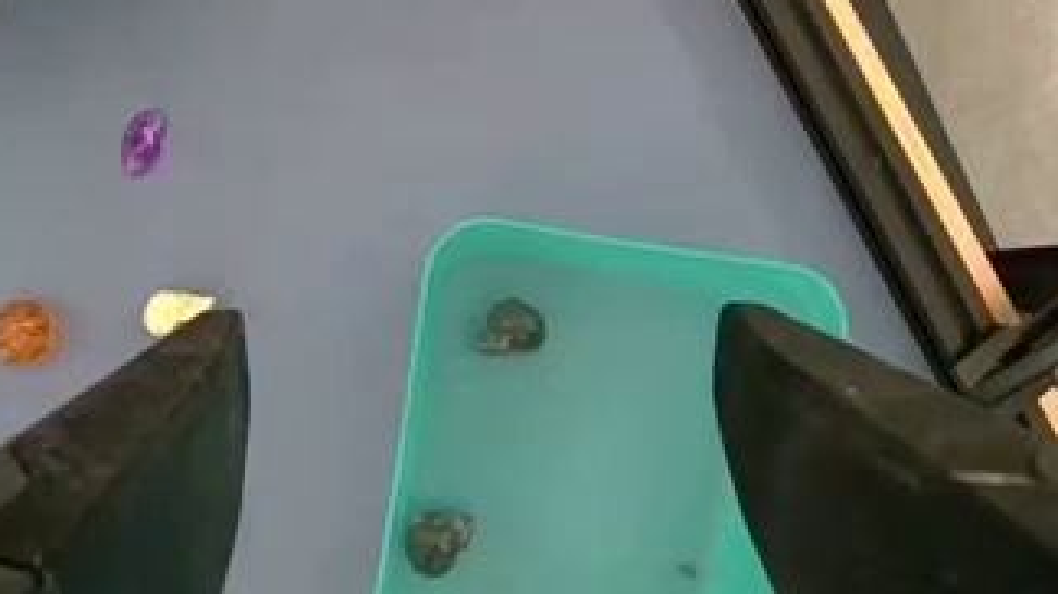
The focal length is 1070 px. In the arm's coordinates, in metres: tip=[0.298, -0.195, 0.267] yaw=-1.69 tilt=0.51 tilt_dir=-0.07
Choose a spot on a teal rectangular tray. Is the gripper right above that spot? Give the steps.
Teal rectangular tray: at (595, 491)
Where the gripper would land: (426, 362)
Gap right in the picture ≈ 0.060 m
Gap up in the picture ≈ -0.044 m
Picture right, in the arm's axes = (cos(yaw), sin(yaw)) = (cos(-1.69), sin(-1.69)) = (-0.119, -0.993)
Picture up, in the arm's axes = (-sin(yaw), cos(yaw)) = (0.993, -0.119)
Move = gap right × picture right + gap up × picture up = 0.060 × (-0.119, -0.993) + (-0.044) × (0.993, -0.119) = (-0.051, -0.054) m
New position = tip + move = (0.298, -0.195) + (-0.051, -0.054) = (0.247, -0.249) m
Distance to move = √((-0.051)² + (-0.054)²) = 0.074 m
Lined up (within 0.02 m)? 0.074 ≥ 0.02, so no
